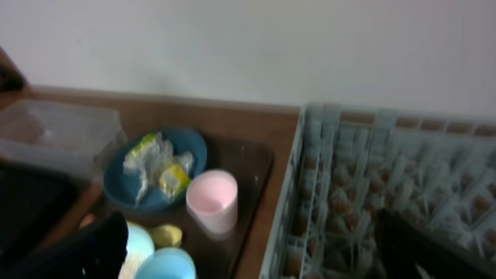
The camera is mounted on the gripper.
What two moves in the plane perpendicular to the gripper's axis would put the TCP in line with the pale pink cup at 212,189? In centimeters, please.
Left 5.5 centimeters / down 17.5 centimeters.
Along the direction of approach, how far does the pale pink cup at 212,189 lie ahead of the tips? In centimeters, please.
26.6 centimeters.
